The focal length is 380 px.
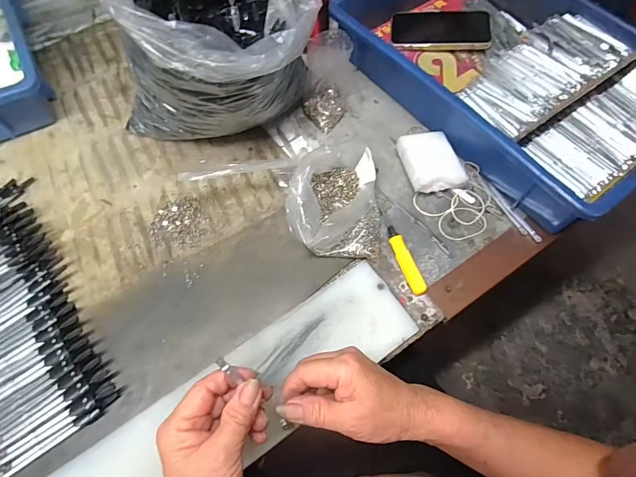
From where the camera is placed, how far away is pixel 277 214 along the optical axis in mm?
453

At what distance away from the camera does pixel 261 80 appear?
38.5 centimetres

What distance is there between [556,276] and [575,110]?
76.9 centimetres

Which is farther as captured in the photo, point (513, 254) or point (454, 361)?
point (454, 361)

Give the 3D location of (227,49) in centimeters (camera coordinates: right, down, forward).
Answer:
(-8.1, -17.0, 33.8)

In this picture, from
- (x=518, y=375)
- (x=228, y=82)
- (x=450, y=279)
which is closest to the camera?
(x=228, y=82)

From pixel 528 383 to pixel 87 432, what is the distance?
0.96 metres

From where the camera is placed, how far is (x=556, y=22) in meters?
0.51

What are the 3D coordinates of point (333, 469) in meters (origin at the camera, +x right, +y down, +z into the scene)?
(0.027, 0.400, 0.651)

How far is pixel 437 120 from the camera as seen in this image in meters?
0.48

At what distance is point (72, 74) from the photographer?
1.791ft

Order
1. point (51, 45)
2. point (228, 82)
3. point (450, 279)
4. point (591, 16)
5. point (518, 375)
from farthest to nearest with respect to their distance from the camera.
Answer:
point (518, 375)
point (51, 45)
point (591, 16)
point (450, 279)
point (228, 82)

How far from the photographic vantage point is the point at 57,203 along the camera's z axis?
46.2 centimetres

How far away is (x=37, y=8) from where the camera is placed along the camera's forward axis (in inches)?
24.12

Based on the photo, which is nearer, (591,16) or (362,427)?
(362,427)

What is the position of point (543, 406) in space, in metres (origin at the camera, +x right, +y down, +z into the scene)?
(0.547, 0.406, 0.911)

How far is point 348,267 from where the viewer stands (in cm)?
42.1

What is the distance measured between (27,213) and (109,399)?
0.24 meters

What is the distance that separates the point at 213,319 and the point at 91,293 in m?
0.14

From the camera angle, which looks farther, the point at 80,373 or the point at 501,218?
the point at 501,218

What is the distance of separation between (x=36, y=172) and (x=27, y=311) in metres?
0.20

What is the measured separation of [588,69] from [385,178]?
0.959 feet

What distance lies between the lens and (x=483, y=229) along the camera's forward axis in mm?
440
